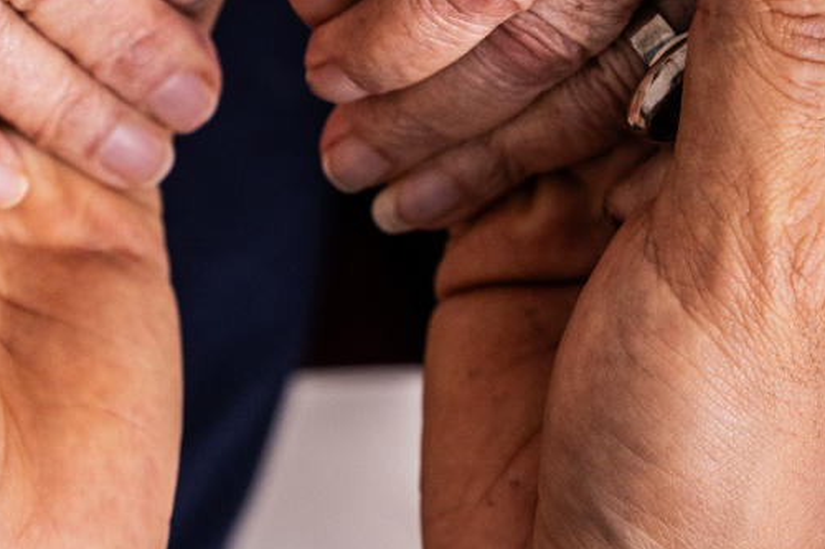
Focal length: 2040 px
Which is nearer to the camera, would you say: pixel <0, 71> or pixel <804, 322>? Pixel <804, 322>.
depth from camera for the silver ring 27.5 centimetres.
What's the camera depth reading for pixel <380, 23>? 27.8 centimetres.
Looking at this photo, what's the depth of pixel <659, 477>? 25.5 centimetres.
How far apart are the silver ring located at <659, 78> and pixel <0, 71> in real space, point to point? 9.4 centimetres.
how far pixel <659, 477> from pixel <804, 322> 2.7 centimetres.
